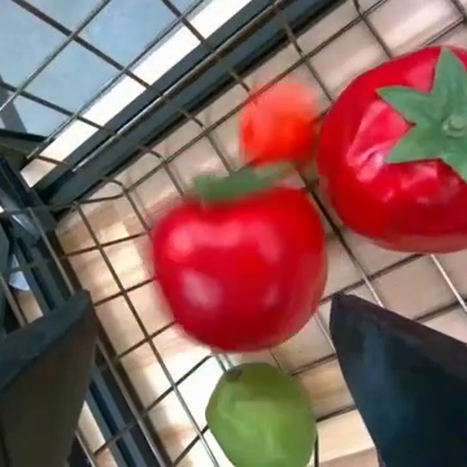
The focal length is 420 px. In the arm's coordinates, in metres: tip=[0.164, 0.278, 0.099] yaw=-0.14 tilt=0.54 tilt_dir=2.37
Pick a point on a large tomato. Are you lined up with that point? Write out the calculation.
Large tomato: at (433, 148)
Going straight down, the gripper lands at: (258, 287)
Offset right in the picture ≈ 0.052 m
Offset up in the picture ≈ 0.045 m
Picture right, in the arm's axes = (cos(yaw), sin(yaw)) = (cos(-0.14), sin(-0.14)) = (0.990, -0.140)
Picture up, in the arm's axes = (-sin(yaw), cos(yaw)) = (0.140, 0.990)
Move = offset right * picture right + offset up * picture up = 0.052 * (0.990, -0.140) + 0.045 * (0.140, 0.990) = (0.058, 0.037) m
New position = tip + move = (0.164, 0.278) + (0.058, 0.037) = (0.222, 0.315) m
Distance to move = sqrt(0.058^2 + 0.037^2) = 0.069 m
Lined up (within 0.02 m)? 0.069 >= 0.02, so no
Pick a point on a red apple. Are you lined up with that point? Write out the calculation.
Red apple: at (239, 265)
Going straight down, the gripper lands at: (258, 287)
Offset right in the picture ≈ -0.006 m
Offset up in the picture ≈ 0.008 m
Picture right, in the arm's axes = (cos(yaw), sin(yaw)) = (cos(-0.14), sin(-0.14)) = (0.990, -0.140)
Picture up, in the arm's axes = (-sin(yaw), cos(yaw)) = (0.140, 0.990)
Move = offset right * picture right + offset up * picture up = -0.006 * (0.990, -0.140) + 0.008 * (0.140, 0.990) = (-0.005, 0.009) m
New position = tip + move = (0.164, 0.278) + (-0.005, 0.009) = (0.159, 0.287) m
Distance to move = sqrt((-0.005)^2 + 0.009^2) = 0.010 m
Lined up (within 0.02 m)? 0.010 < 0.02, so yes
